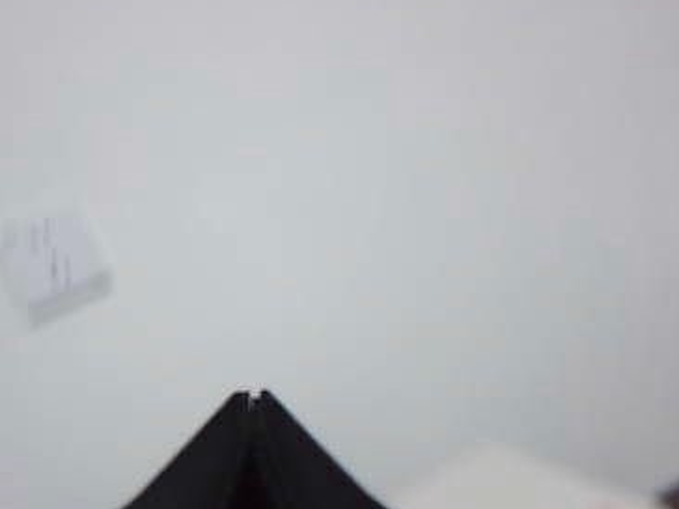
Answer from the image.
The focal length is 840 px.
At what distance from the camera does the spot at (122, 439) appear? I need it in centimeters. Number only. 80.4
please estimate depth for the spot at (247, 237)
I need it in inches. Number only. 33.5
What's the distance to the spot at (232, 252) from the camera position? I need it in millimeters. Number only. 845
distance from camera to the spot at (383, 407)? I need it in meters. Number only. 0.890
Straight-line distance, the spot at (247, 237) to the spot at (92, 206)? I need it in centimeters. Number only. 15.7
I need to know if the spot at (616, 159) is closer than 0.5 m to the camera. No.
